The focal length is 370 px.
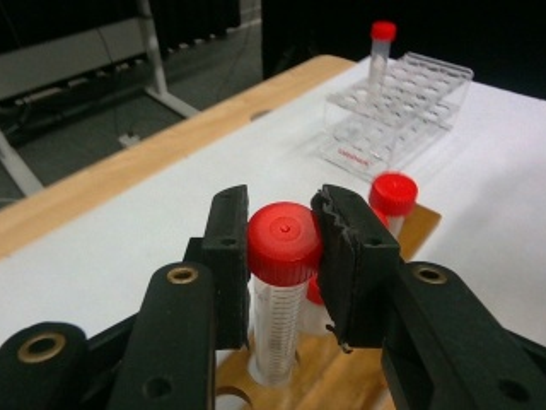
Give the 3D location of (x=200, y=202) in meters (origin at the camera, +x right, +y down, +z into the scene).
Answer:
(-0.072, -0.002, 0.362)

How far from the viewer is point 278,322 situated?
0.356 ft

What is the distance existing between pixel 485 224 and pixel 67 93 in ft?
6.832

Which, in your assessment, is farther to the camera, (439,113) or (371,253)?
(439,113)

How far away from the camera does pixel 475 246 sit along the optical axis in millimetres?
324

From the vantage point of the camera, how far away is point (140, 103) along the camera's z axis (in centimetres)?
180.5

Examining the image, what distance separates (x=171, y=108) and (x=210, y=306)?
1804 millimetres

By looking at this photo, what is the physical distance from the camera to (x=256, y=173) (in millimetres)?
397

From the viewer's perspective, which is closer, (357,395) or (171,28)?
(357,395)

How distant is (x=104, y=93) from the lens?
6.235ft

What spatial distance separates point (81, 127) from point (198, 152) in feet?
4.893

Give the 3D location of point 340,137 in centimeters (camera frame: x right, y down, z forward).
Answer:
(7.0, -7.1, 39.7)

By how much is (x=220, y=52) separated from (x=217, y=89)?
53.7cm

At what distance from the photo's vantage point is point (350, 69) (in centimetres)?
60.2

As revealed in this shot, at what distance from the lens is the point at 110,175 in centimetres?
42.7

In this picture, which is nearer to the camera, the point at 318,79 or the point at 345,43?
the point at 318,79

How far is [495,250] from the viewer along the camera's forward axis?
32.1 cm

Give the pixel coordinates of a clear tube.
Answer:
[280,245]
